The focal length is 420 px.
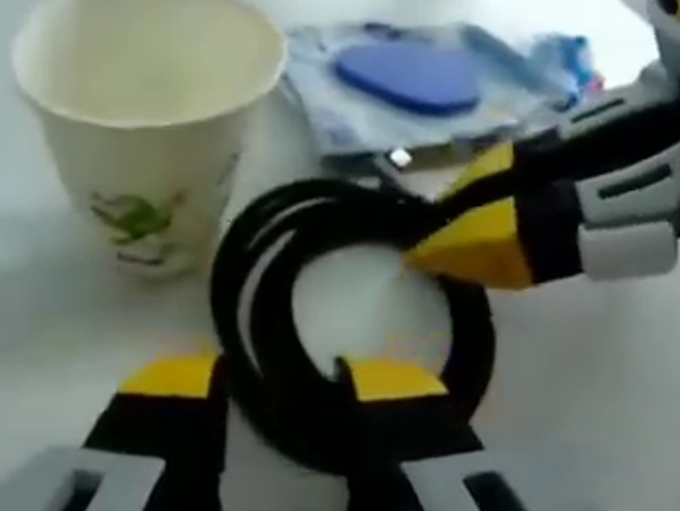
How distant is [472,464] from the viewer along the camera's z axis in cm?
7.0

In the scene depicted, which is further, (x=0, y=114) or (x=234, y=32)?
(x=0, y=114)

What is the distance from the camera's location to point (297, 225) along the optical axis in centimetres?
15.1

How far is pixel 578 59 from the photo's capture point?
352mm

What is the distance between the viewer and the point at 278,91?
0.676ft

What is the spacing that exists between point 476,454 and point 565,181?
90mm

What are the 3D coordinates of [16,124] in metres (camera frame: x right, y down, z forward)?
(-0.148, -0.055, 0.143)

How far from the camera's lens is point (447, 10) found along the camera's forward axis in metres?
0.36

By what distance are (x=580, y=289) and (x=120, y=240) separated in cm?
21.0

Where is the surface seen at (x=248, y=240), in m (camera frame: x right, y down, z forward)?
(-0.031, -0.005, 0.141)

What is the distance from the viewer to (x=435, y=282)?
0.17 meters

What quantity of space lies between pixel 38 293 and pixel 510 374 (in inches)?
6.97

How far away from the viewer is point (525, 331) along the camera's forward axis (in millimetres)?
170

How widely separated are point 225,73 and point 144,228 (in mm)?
50

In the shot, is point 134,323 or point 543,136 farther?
point 543,136

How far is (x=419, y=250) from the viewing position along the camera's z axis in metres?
0.16

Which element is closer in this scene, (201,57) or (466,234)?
(201,57)
